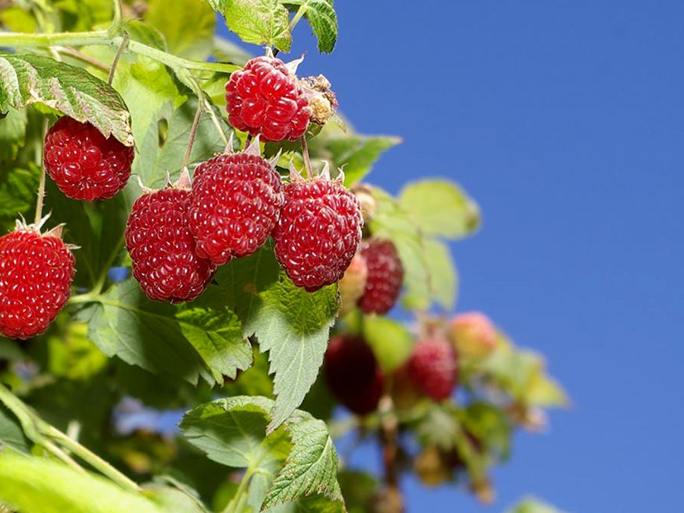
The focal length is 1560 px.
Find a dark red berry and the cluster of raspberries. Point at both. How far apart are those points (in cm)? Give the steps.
Dark red berry: at (26, 281), depth ≈ 32.1 cm
Cluster of raspberries: at (241, 226), depth ≈ 30.0 cm
Gap across the image ≈ 4.6 cm
Depth gap = 32.1 - 30.0 = 2.1 cm
Straight-line distance = √(gap across the image² + depth gap²) = √(4.6² + 2.1²) = 5.1 cm
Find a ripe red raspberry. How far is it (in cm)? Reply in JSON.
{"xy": [166, 246], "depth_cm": 31.2}
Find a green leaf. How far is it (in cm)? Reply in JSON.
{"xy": [281, 324], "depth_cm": 32.9}
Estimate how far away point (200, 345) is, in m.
0.35
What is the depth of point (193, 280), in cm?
31.4
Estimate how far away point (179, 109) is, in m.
0.35
